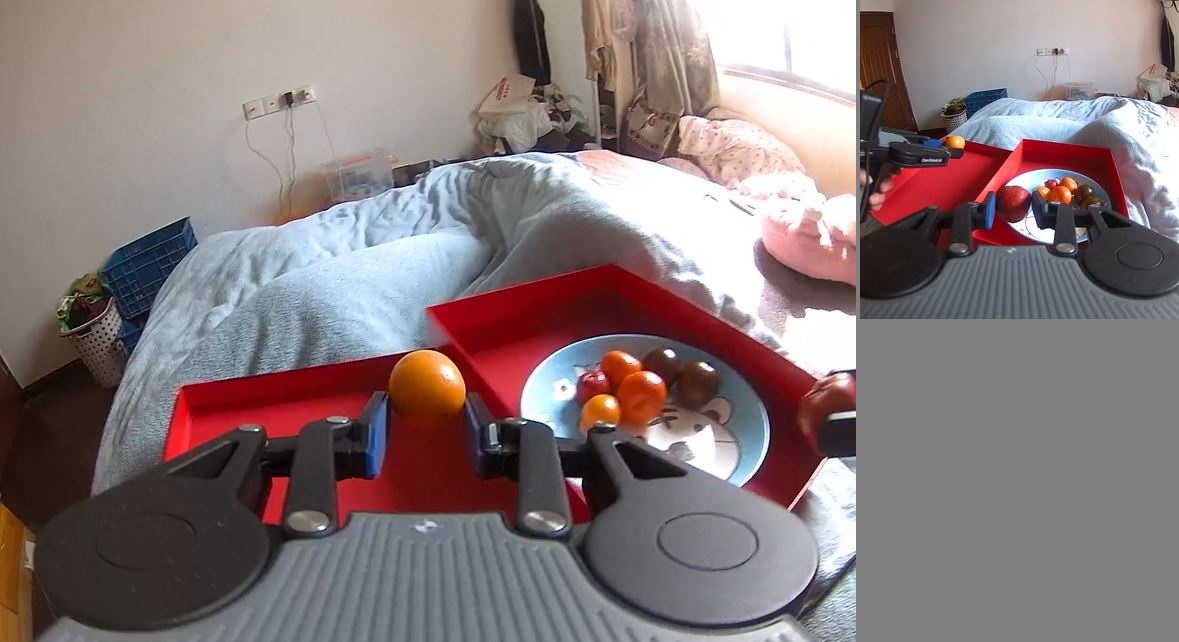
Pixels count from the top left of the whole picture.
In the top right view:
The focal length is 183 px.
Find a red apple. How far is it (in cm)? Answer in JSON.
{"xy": [1013, 203], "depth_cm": 12.9}
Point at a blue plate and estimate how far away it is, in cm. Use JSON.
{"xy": [1045, 235], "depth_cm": 26.6}
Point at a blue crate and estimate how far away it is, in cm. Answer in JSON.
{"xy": [985, 98], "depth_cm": 191.9}
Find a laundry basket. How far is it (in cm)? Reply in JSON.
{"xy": [956, 118], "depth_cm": 194.6}
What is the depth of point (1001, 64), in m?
1.977
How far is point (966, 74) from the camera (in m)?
2.098
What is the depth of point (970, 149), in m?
0.523
